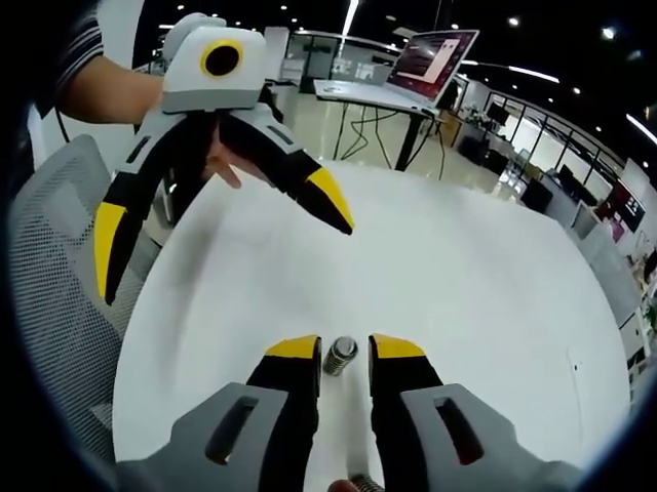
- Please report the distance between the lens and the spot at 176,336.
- Roughly 13.6 cm from the viewpoint.
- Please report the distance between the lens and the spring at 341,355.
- Roughly 11.6 cm from the viewpoint.
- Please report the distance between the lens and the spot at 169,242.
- Roughly 20.6 cm from the viewpoint.
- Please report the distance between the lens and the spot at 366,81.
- Roughly 363.8 cm from the viewpoint.
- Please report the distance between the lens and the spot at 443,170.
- Roughly 280.5 cm from the viewpoint.
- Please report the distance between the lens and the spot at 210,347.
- Roughly 14.0 cm from the viewpoint.
